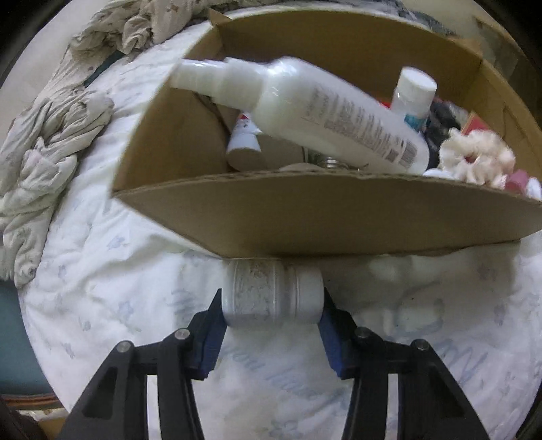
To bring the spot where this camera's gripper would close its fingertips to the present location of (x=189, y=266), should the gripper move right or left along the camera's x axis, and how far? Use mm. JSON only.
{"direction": "left", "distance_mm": 66}

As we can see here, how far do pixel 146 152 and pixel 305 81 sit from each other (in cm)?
8.6

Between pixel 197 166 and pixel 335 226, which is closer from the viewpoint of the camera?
pixel 335 226

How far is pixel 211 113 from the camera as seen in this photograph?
16.3cm

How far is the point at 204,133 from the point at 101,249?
158mm

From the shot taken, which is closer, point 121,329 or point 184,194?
point 184,194

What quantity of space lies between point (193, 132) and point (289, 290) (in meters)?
0.134

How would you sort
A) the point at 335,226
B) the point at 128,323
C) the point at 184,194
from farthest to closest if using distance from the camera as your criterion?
the point at 128,323 > the point at 335,226 > the point at 184,194

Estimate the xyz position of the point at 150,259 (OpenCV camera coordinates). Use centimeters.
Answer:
(-10.6, 1.8, 15.9)

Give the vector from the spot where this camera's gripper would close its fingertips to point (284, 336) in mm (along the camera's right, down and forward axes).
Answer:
(8, 32, 1)

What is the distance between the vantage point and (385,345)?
6.7 centimetres

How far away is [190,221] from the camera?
0.099m

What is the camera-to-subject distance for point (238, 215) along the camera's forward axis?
90mm

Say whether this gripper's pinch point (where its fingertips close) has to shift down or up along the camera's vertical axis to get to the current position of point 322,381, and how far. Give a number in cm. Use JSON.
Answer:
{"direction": "down", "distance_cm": 6.3}

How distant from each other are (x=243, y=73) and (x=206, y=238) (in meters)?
0.094

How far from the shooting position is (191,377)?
0.063m

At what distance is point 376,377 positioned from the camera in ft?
0.172

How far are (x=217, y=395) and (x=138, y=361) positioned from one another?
8.9 cm

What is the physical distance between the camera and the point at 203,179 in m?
0.065

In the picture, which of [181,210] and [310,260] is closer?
[181,210]

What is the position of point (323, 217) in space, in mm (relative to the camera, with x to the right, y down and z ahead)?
(22, -9, 88)

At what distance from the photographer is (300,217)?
0.090 metres

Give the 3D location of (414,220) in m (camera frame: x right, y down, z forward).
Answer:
(0.069, -0.009, 0.084)

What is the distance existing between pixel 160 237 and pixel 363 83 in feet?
0.852

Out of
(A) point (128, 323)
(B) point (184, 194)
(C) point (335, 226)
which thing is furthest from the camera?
(A) point (128, 323)

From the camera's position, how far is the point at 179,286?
151 mm

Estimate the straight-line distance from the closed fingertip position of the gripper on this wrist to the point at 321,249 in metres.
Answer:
0.043
